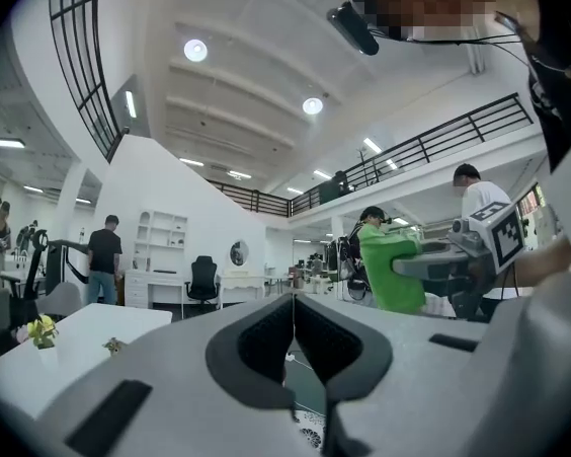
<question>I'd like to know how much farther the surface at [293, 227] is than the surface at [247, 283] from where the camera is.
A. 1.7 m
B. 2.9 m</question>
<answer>B. 2.9 m</answer>
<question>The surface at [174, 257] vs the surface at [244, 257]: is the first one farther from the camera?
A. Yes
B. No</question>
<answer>B. No</answer>
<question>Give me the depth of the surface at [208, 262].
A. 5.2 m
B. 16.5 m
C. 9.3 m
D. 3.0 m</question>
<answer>D. 3.0 m</answer>
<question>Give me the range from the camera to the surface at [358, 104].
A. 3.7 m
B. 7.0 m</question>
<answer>A. 3.7 m</answer>
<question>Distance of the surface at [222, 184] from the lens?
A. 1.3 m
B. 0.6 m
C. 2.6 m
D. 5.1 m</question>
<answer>D. 5.1 m</answer>
